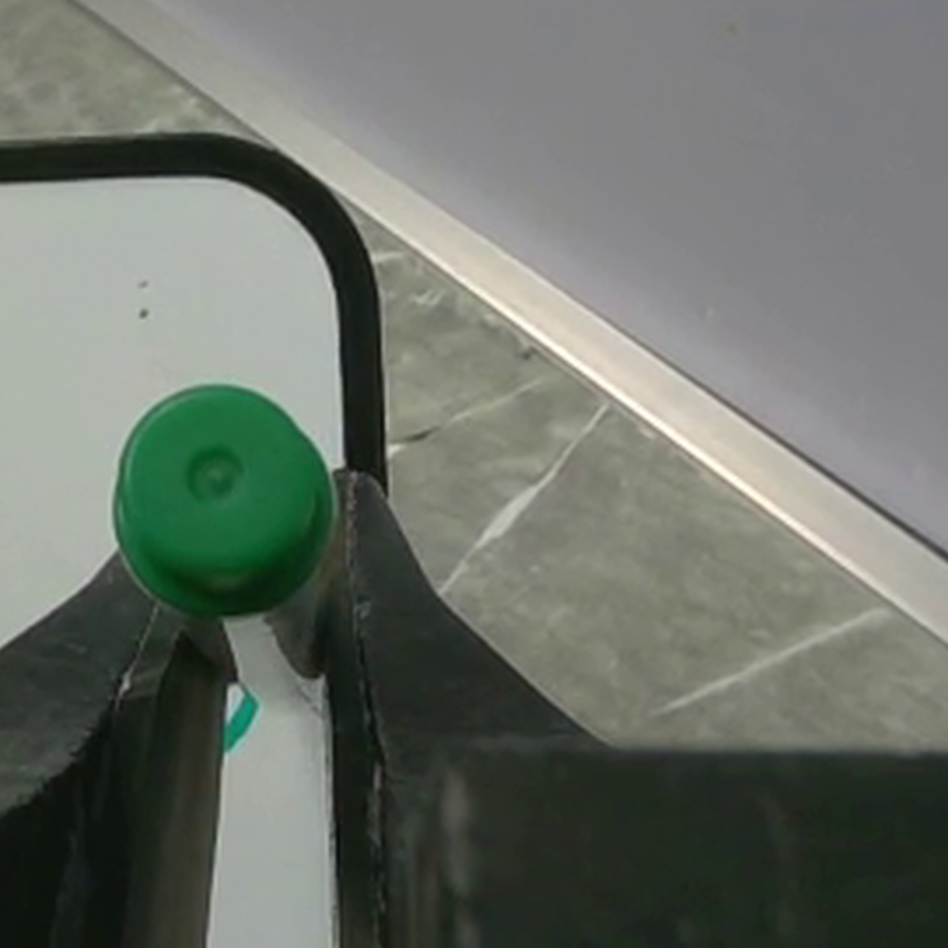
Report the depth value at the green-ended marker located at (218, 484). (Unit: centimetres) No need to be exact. 9
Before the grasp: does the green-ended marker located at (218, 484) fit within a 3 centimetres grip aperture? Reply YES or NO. YES.
